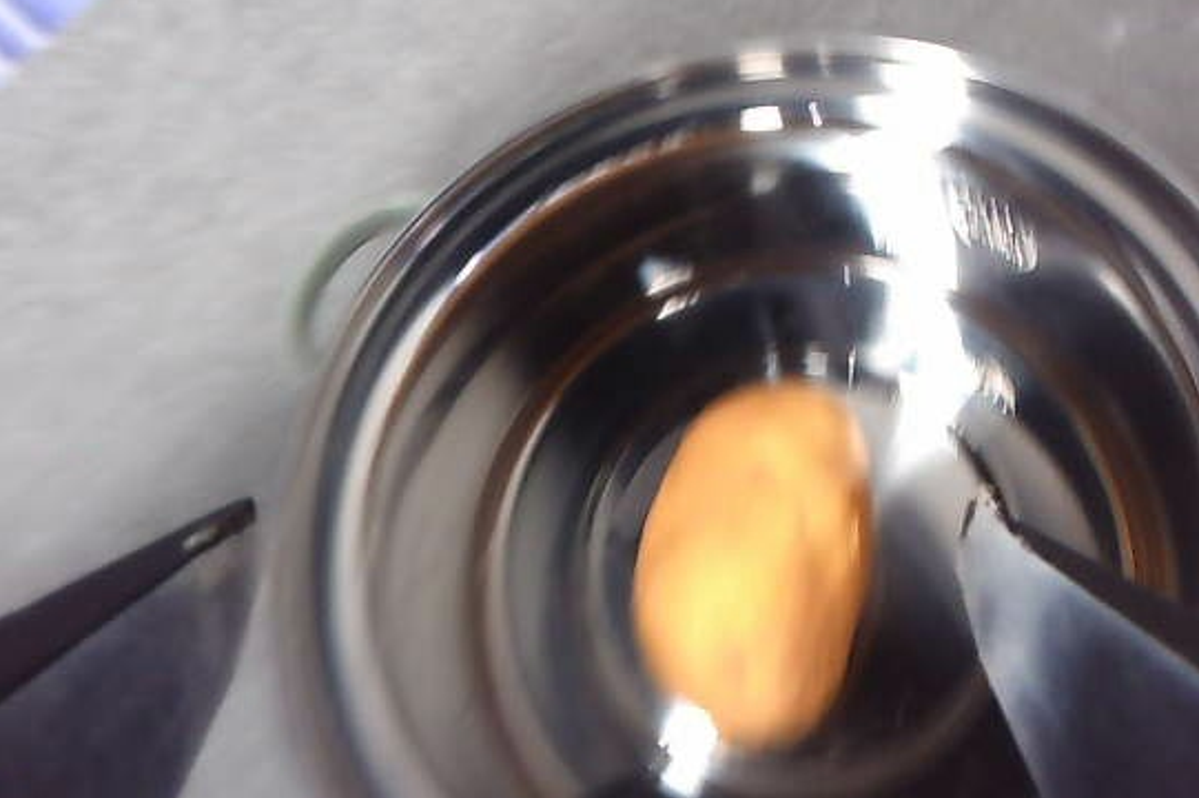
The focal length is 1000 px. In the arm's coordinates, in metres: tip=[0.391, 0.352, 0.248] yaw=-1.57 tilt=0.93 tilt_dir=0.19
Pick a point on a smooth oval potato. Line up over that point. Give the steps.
Smooth oval potato: pixel (754, 561)
Where the gripper would land: (739, 711)
Gap right in the image ≈ 0.007 m
Gap up in the image ≈ 0.032 m
Image right, in the arm's axes = (cos(yaw), sin(yaw)) = (cos(-1.57), sin(-1.57)) = (0.001, -1.000)
Image up, in the arm's axes = (-sin(yaw), cos(yaw)) = (1.000, 0.001)
Move = gap right * image right + gap up * image up = 0.007 * (0.001, -1.000) + 0.032 * (1.000, 0.001) = (0.032, -0.007) m
New position = tip + move = (0.391, 0.352) + (0.032, -0.007) = (0.423, 0.345) m
Length of the move = sqrt(0.032^2 + (-0.007)^2) = 0.033 m
Lined up already (within 0.02 m)? 0.033 >= 0.02, so no
